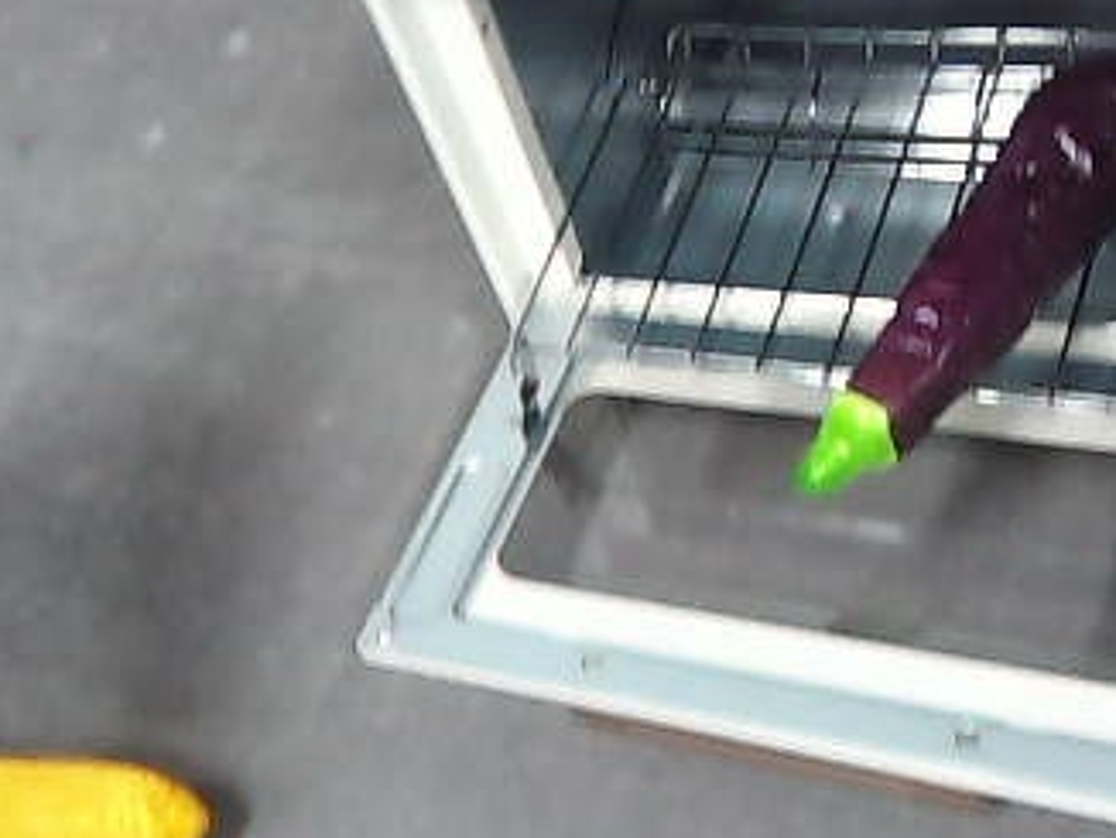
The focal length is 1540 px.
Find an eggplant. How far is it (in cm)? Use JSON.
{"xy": [1083, 148], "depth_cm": 44.5}
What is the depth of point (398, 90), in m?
0.73
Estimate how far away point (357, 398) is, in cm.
64.0
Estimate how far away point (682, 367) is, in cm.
54.9
